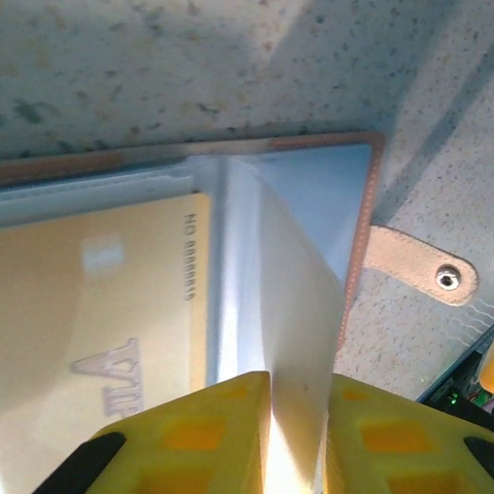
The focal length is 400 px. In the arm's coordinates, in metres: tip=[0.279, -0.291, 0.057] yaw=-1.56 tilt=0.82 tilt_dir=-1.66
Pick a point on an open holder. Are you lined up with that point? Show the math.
Open holder: pixel (314, 190)
Spot straight below the gripper: (293, 393)
Gap right in the picture ≈ 0.046 m
Gap up in the picture ≈ 0.026 m
Picture right, in the arm's axes = (cos(yaw), sin(yaw)) = (cos(-1.56), sin(-1.56)) = (0.011, -1.000)
Picture up, in the arm's axes = (-sin(yaw), cos(yaw)) = (1.000, 0.011)
Move = gap right * picture right + gap up * picture up = 0.046 * (0.011, -1.000) + 0.026 * (1.000, 0.011) = (0.027, -0.046) m
New position = tip + move = (0.279, -0.291) + (0.027, -0.046) = (0.306, -0.337) m
Length of the move = sqrt(0.027^2 + (-0.046)^2) = 0.053 m
Lined up (within 0.02 m)? 0.053 >= 0.02, so no
